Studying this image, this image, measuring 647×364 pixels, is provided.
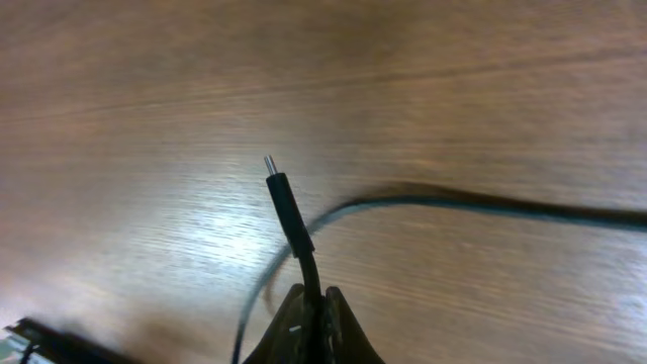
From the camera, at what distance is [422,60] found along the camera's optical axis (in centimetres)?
12.8

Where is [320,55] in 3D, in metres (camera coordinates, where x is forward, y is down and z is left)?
(0.146, -0.056, 0.000)

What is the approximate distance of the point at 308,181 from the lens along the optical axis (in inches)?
6.62

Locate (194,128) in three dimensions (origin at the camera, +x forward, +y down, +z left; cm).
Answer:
(19.6, -3.1, 7.5)

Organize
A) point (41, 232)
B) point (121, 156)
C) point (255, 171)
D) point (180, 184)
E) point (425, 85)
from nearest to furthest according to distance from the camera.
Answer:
point (425, 85) < point (255, 171) < point (180, 184) < point (121, 156) < point (41, 232)

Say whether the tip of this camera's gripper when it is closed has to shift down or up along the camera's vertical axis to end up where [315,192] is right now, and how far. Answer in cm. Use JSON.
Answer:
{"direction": "up", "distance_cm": 2.9}

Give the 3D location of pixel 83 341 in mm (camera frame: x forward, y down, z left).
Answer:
(375, 185, 274)

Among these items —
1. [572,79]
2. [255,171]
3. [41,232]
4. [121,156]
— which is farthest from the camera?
[41,232]

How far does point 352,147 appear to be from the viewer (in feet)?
0.497

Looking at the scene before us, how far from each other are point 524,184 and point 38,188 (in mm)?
404

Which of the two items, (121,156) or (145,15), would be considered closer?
(145,15)

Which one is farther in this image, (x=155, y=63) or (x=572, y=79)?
(x=155, y=63)

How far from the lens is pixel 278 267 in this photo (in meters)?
0.195

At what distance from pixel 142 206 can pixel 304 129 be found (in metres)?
0.157

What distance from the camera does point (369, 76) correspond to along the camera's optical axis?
0.139 m

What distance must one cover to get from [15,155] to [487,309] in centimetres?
42.4

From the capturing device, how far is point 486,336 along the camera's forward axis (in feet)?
0.480

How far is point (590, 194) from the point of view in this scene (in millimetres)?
114

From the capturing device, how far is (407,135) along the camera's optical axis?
0.454 ft

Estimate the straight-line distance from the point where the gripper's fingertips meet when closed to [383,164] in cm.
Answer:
7.3

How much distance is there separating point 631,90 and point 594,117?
0.45 inches

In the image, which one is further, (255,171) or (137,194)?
(137,194)

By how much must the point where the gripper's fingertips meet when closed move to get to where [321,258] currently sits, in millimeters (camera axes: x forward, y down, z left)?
(83, 7, -1)

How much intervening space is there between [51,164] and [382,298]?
312 millimetres

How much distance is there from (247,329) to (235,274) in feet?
0.138

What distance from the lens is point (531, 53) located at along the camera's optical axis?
111 millimetres

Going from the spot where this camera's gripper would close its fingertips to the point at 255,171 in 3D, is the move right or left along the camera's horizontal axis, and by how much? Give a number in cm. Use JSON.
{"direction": "left", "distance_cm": 3.6}
